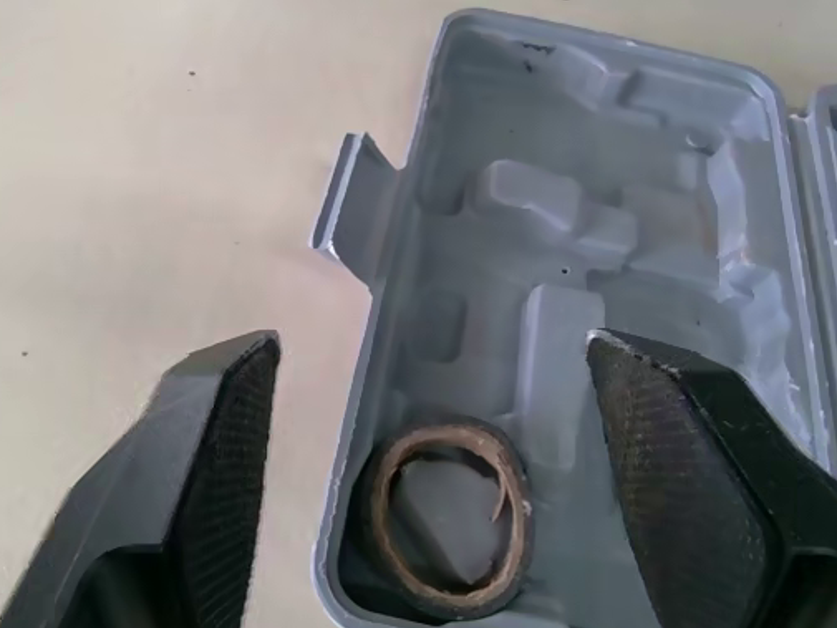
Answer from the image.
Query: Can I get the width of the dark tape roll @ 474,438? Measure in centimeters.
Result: 4.1 centimeters
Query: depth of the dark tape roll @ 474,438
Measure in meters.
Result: 0.161 meters
